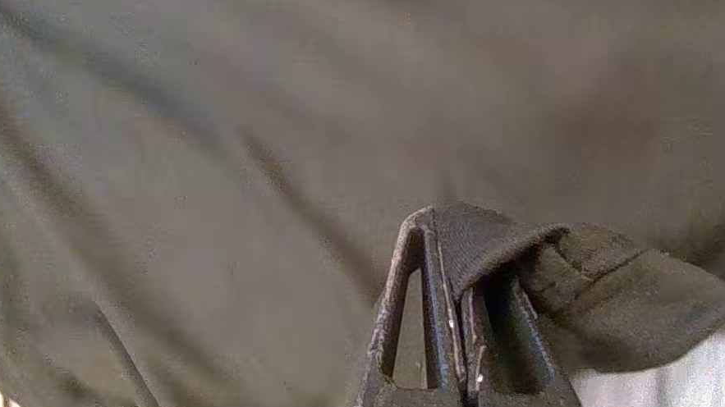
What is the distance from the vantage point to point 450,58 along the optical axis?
0.204 meters

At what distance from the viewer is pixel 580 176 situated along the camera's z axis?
7.15 inches

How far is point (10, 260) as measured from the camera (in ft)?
1.081

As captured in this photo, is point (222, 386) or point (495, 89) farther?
point (222, 386)

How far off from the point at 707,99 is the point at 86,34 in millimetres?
294

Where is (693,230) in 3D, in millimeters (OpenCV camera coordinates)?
(108, 9, 163)

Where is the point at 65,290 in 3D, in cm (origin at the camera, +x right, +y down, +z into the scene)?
(-16.9, 5.0, 30.8)

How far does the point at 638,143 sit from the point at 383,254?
0.106 metres

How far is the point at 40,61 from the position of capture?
310 millimetres

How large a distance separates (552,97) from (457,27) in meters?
0.046

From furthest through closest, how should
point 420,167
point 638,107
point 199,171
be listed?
point 199,171 > point 420,167 > point 638,107

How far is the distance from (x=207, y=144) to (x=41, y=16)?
13.3cm

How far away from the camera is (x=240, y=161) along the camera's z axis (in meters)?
0.255

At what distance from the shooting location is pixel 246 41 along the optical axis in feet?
0.813

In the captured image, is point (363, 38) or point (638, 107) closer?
point (638, 107)

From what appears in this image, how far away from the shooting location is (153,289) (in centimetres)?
27.5

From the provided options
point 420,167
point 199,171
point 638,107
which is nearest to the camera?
point 638,107

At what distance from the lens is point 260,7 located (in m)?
0.242

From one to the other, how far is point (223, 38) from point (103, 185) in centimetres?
10.7

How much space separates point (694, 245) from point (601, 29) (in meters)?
0.078

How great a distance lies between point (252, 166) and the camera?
0.827ft

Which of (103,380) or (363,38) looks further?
(103,380)

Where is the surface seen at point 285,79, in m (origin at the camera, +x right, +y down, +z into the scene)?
(-0.034, -0.055, 0.241)
